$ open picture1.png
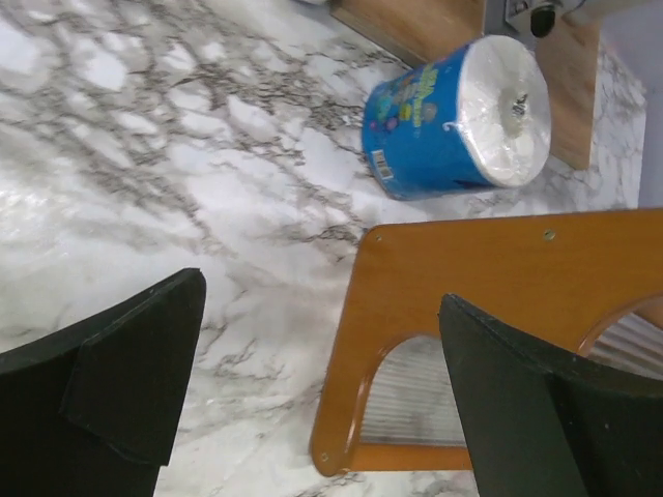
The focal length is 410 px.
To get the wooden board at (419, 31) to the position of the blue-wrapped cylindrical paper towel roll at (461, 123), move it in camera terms 1 centimeter to the right, 11 centimeters down and 10 centimeters back.
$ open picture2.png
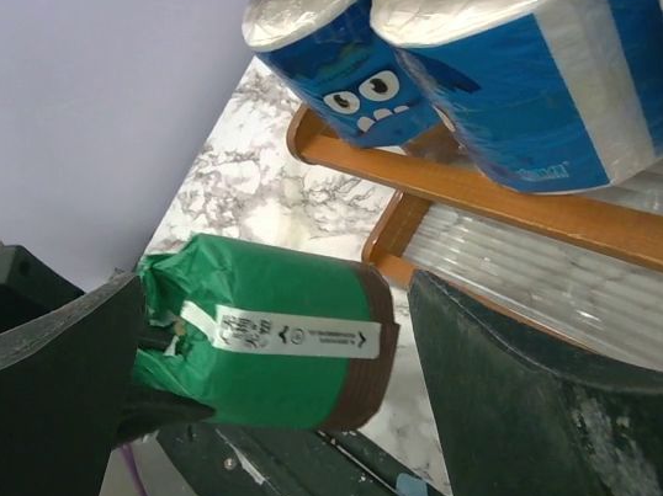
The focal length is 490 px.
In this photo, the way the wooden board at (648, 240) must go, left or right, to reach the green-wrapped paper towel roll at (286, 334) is left.
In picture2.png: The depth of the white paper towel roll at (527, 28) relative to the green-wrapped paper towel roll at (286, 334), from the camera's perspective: closer.
